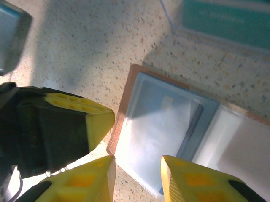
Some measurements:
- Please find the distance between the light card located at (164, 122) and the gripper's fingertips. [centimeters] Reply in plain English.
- Right now, the light card located at (164, 122) is 4.7 centimeters from the gripper tips.
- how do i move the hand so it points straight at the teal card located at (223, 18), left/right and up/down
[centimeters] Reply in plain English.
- In the wrist camera view, aligning the jaws with the teal card located at (223, 18) takes a move of 5.1 centimeters to the right and 7.4 centimeters up.
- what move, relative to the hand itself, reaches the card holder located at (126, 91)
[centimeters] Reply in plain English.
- I can touch the card holder located at (126, 91) with my fingertips by moving 1.1 centimeters to the left, 0.9 centimeters up and 8.5 centimeters forward.
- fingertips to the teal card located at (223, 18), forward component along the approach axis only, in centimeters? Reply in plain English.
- For the fingertips to be even with the teal card located at (223, 18), the arm must advance 4.1 centimeters.
